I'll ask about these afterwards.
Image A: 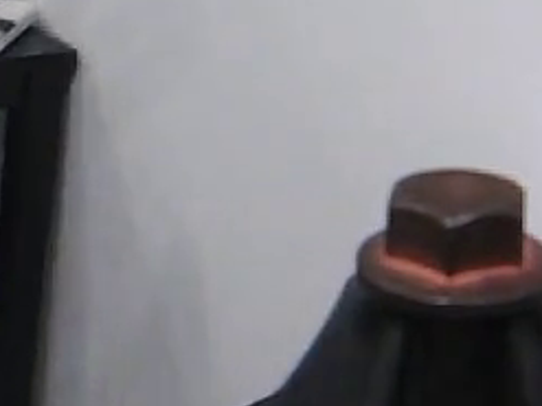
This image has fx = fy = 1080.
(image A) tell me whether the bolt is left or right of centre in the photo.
right
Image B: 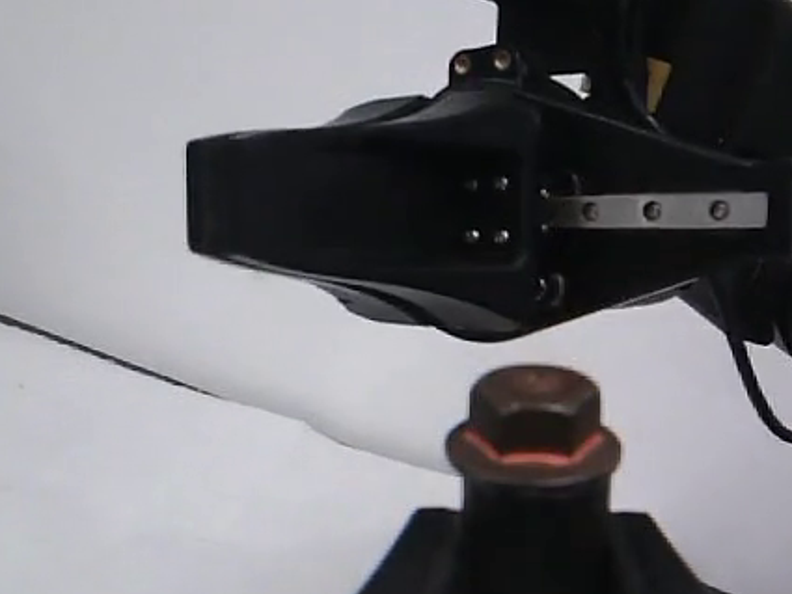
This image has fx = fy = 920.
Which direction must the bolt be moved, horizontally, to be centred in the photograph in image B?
left
